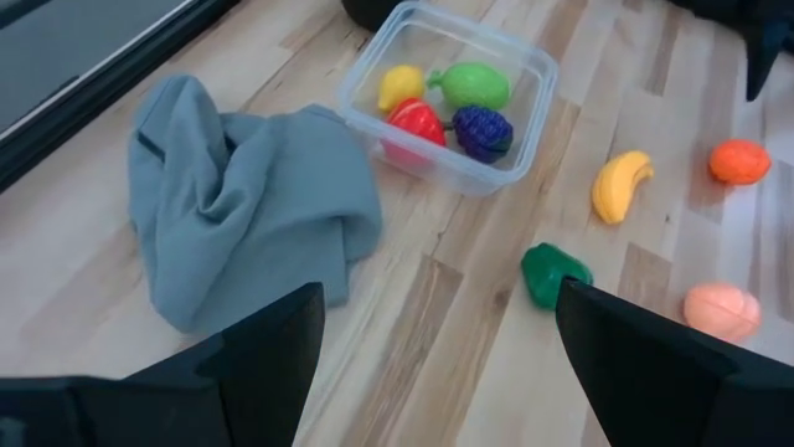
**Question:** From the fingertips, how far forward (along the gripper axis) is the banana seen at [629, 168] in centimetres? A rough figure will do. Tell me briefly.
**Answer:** 29cm ahead.

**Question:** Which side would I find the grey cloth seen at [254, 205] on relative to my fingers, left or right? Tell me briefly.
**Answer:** The grey cloth? left.

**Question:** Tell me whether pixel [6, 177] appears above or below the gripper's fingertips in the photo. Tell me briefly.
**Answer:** Pixel [6, 177] appears above the gripper's fingertips in the photo.

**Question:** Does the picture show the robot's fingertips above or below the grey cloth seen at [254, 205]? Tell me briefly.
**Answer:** The robot's fingertips appear below the grey cloth seen at [254, 205] in the picture.

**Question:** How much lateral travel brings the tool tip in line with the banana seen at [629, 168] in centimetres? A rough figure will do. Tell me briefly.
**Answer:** About 21cm to the right.

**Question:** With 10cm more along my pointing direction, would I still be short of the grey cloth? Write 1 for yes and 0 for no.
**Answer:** 1

